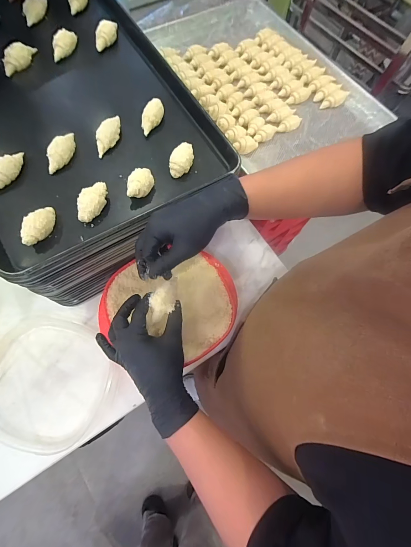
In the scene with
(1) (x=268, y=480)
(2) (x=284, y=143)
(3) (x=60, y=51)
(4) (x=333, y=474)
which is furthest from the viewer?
(2) (x=284, y=143)

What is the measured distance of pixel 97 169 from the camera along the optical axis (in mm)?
450

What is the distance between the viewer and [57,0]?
1.876 feet

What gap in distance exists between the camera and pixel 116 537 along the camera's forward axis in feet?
3.79

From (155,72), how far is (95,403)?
0.64m

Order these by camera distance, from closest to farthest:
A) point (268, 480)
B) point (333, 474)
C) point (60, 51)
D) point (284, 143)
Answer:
point (333, 474) < point (268, 480) < point (60, 51) < point (284, 143)

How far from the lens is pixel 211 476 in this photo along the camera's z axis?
0.31 m

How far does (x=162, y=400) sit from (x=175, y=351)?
0.06 meters

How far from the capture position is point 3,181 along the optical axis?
0.41 meters

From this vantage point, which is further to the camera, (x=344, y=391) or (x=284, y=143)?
(x=284, y=143)

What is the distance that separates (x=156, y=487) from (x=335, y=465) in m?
1.39

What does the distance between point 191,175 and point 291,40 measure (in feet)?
2.00

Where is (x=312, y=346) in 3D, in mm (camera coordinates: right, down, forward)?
(92, 63, 234)

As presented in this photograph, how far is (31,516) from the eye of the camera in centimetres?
112.1

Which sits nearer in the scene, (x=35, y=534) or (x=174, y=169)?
(x=174, y=169)

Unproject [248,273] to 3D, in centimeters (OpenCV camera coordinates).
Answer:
(9.2, 0.1, 59.2)

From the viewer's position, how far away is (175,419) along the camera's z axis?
1.076 feet

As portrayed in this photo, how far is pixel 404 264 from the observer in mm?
159

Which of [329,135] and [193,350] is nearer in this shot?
[193,350]

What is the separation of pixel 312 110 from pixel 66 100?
563mm

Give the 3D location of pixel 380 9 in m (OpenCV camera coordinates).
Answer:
(1.055, -1.602, 1.672)

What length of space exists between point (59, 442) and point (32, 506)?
1.08m

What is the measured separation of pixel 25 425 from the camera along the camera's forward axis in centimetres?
46.3
